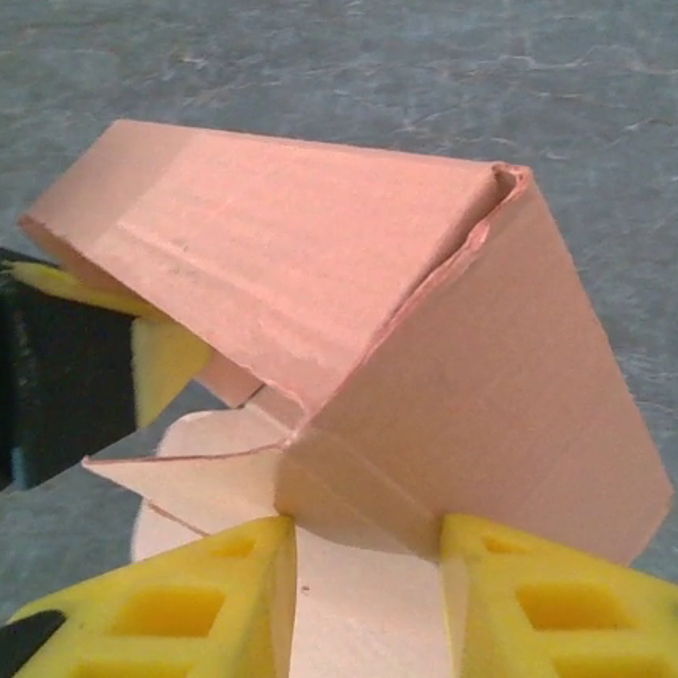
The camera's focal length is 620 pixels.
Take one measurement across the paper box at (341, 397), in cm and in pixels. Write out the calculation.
Physical span ≈ 6.4 cm
Endpoints: (326, 537), (370, 149)
Span in the image = sqrt((370 - 326)^2 + (537 - 149)^2) = 390 px
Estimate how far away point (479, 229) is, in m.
0.09
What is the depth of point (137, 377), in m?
0.18
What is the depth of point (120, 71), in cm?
44.6
